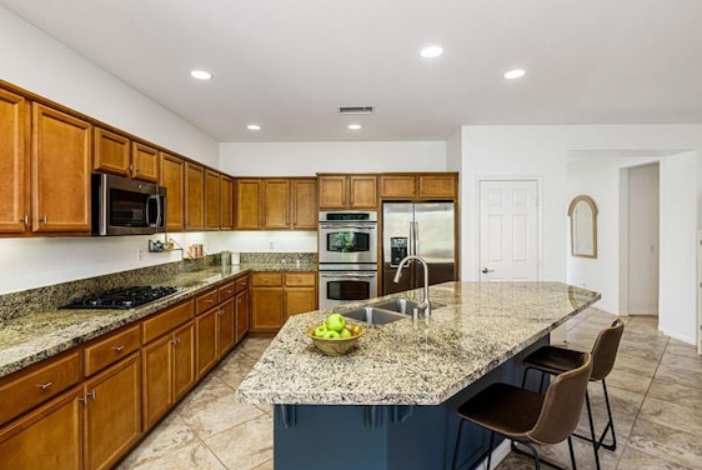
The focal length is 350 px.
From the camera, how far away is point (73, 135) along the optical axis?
2090 millimetres

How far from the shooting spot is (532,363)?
7.45ft

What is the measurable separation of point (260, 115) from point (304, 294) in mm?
2304

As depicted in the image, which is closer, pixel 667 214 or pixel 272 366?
pixel 272 366

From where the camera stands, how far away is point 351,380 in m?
1.27

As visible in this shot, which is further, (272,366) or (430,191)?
(430,191)

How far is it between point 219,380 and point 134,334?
1444mm

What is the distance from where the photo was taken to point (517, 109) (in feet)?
12.4

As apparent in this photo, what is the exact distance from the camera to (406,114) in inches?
154

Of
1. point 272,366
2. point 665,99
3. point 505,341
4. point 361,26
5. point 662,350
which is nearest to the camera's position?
point 272,366

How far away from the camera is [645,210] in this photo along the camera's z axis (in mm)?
5677

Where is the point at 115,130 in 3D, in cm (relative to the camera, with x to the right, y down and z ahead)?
(-166, -74, 244)

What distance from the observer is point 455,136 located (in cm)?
470

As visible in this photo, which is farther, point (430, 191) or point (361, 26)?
point (430, 191)

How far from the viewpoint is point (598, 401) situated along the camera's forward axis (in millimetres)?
3039

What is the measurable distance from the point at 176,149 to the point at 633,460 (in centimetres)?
479

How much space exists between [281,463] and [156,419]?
5.17 ft

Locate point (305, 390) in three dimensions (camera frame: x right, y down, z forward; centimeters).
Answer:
(-15, 52, 119)

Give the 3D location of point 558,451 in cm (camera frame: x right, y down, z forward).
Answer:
(140, 146, 240)

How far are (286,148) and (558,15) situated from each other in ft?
12.6

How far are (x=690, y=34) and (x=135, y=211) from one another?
4.03 metres

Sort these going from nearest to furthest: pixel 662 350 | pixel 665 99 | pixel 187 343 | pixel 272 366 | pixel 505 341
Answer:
pixel 272 366 < pixel 505 341 < pixel 187 343 < pixel 665 99 < pixel 662 350

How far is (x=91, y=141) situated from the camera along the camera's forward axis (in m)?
2.23
